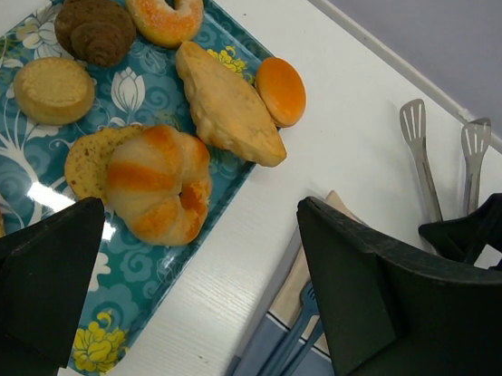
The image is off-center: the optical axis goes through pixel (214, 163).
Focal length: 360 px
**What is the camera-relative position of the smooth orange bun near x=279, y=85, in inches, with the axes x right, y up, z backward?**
(2.7, 3.3, -14.9)

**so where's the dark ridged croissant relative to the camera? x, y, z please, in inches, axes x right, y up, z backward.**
(-4.1, 4.6, -11.9)

